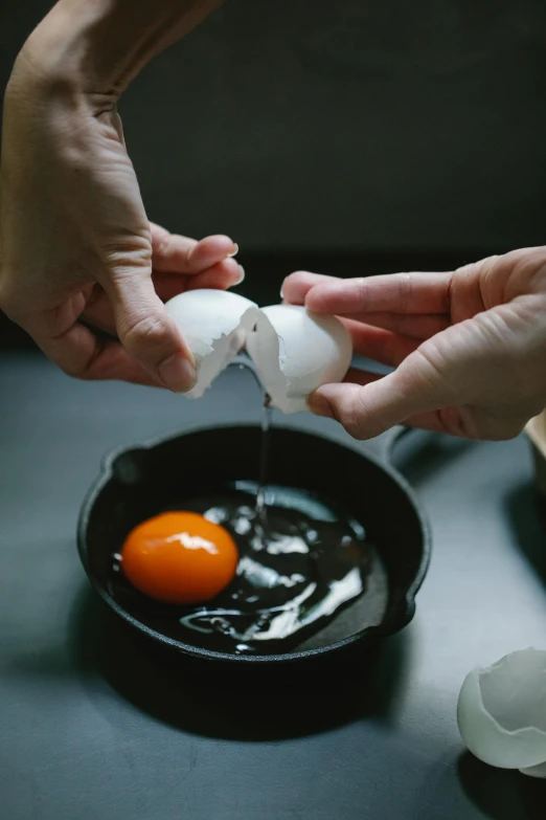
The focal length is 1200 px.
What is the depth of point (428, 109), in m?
0.736
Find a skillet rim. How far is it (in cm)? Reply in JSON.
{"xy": [259, 659], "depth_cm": 46.6}
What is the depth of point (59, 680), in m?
0.514
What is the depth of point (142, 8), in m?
0.479
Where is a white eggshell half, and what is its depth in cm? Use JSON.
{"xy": [297, 353], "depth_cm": 51.9}
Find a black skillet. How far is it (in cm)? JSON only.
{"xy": [295, 469], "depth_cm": 60.9}
